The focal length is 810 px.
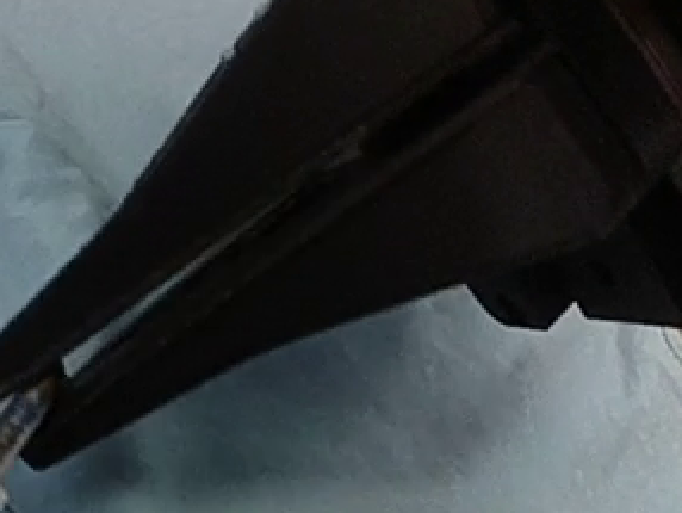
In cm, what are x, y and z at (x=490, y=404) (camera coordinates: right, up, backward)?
(3.4, -3.2, -17.7)

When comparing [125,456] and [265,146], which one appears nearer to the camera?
[265,146]

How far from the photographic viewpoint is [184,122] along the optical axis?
3.38 inches

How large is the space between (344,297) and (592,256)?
0.06 m

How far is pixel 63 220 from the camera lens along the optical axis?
0.567ft

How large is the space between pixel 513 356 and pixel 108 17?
142mm

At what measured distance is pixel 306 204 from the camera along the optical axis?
9.1 centimetres

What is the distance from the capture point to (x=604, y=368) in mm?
196

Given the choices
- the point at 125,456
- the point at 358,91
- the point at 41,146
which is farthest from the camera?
the point at 41,146

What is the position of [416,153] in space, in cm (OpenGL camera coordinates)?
(0.8, 1.1, -8.7)

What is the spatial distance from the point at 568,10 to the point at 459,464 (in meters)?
0.11

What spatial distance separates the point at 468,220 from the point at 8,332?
5.5 cm

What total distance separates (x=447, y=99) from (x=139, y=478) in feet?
0.31

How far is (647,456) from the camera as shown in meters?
0.18

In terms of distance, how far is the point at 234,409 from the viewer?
0.16 m

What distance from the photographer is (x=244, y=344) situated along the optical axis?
90mm

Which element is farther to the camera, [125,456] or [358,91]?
[125,456]

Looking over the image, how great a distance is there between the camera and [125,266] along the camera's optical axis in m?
0.09

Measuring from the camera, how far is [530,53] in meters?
0.09

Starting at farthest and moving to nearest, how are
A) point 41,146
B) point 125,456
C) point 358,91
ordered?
1. point 41,146
2. point 125,456
3. point 358,91

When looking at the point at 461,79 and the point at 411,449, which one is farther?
the point at 411,449

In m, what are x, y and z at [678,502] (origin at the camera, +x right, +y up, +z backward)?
(0.085, -0.057, -0.182)

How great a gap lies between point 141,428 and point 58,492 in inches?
0.82
